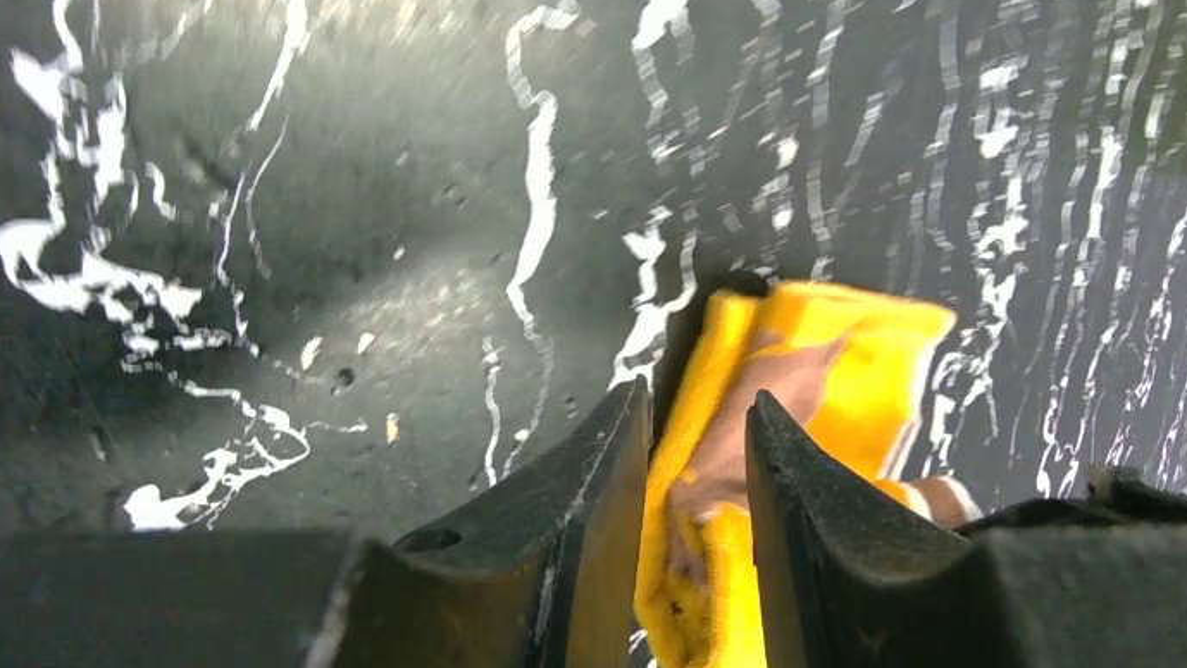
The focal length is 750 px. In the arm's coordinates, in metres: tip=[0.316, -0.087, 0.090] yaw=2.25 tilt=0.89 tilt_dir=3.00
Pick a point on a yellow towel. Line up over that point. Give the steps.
Yellow towel: pixel (848, 357)
Going straight down, the gripper lands at: (524, 314)
Error right in the image ≈ 0.114 m
Error up in the image ≈ -0.038 m
Image right, in the arm's axes = (cos(yaw), sin(yaw)) = (cos(2.25), sin(2.25)) = (-0.628, 0.778)
Image up, in the arm's axes = (-sin(yaw), cos(yaw)) = (-0.778, -0.628)
Move = error right × image right + error up × image up = 0.114 × (-0.628, 0.778) + (-0.038) × (-0.778, -0.628) = (-0.042, 0.113) m
Target = tip + move = (0.316, -0.087) + (-0.042, 0.113) = (0.274, 0.026) m
Distance to move = √((-0.042)² + 0.113²) = 0.121 m
Lined up already (within 0.02 m)? 0.121 ≥ 0.02, so no
